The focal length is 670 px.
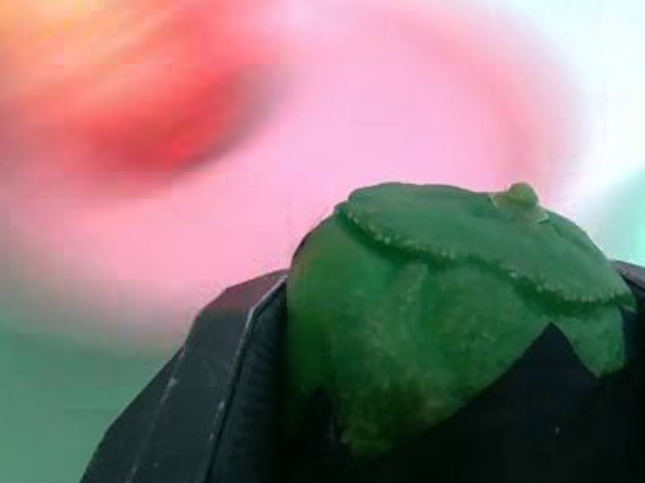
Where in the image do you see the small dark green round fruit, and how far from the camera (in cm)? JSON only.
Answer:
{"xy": [448, 335], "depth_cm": 6.9}

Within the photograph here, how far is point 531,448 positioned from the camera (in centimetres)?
6.7

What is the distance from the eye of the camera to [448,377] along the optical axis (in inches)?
2.66

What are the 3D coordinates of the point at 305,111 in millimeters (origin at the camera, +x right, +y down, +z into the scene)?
(-6, -49, 254)

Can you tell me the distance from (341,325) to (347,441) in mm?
12

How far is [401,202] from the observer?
0.083 m

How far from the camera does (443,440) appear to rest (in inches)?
2.63

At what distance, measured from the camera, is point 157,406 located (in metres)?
0.068

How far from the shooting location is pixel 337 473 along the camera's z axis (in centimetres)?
7.1

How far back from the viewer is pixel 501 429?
6.7 centimetres

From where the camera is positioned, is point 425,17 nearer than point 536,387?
No

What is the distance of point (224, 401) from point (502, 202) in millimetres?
42

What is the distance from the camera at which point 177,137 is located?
0.784ft

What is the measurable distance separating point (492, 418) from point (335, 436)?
0.66 inches

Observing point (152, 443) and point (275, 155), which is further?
point (275, 155)

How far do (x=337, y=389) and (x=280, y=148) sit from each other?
0.178 m

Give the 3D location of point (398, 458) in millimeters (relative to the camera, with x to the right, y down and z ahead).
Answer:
(8, 23, 68)
